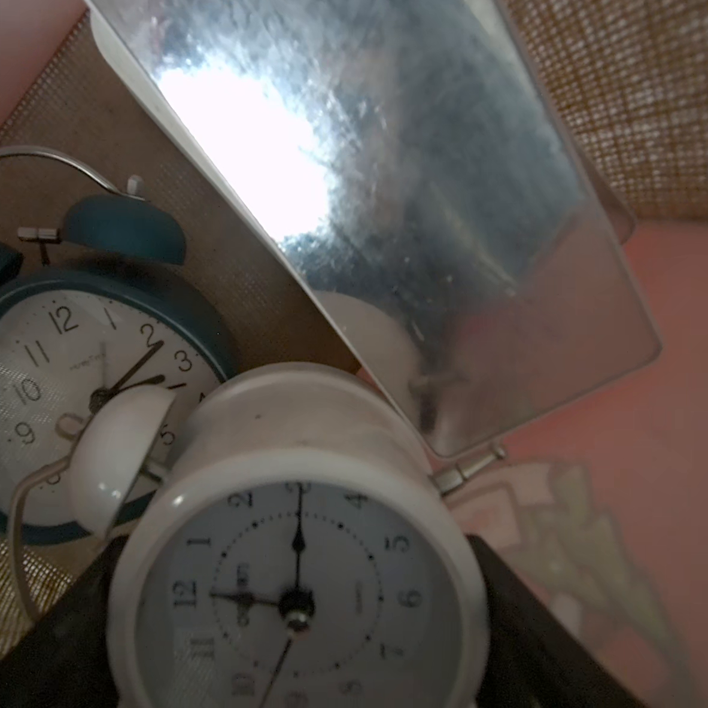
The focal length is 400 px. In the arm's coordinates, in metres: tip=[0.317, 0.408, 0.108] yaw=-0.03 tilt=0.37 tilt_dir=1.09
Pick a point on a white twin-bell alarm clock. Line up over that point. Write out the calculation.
White twin-bell alarm clock: pixel (300, 580)
Where the gripper would land: (297, 563)
Error right in the picture: about -0.001 m
Error up in the picture: about 0.004 m
Picture right, in the arm's axes = (cos(yaw), sin(yaw)) = (cos(-0.03), sin(-0.03)) = (1.000, -0.030)
Picture up, in the arm's axes = (-sin(yaw), cos(yaw)) = (0.030, 1.000)
Move = error right * picture right + error up * picture up = -0.001 * (1.000, -0.030) + 0.004 * (0.030, 1.000) = (-0.001, 0.004) m
Target = tip + move = (0.317, 0.408) + (-0.001, 0.004) = (0.316, 0.412) m
Distance to move = sqrt((-0.001)^2 + 0.004^2) = 0.004 m
Already lined up (within 0.02 m)? 0.004 < 0.02, so yes
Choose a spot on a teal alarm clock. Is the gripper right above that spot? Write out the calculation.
Teal alarm clock: pixel (69, 374)
Where the gripper would land: (297, 563)
Error right in the picture: about -0.064 m
Error up in the picture: about 0.034 m
Picture right, in the arm's axes = (cos(yaw), sin(yaw)) = (cos(-0.03), sin(-0.03)) = (1.000, -0.030)
Picture up, in the arm's axes = (-sin(yaw), cos(yaw)) = (0.030, 1.000)
Move = error right * picture right + error up * picture up = -0.064 * (1.000, -0.030) + 0.034 * (0.030, 1.000) = (-0.063, 0.036) m
Target = tip + move = (0.317, 0.408) + (-0.063, 0.036) = (0.254, 0.444) m
Distance to move = sqrt((-0.063)^2 + 0.036^2) = 0.073 m
Lined up (within 0.02 m)? 0.073 >= 0.02, so no
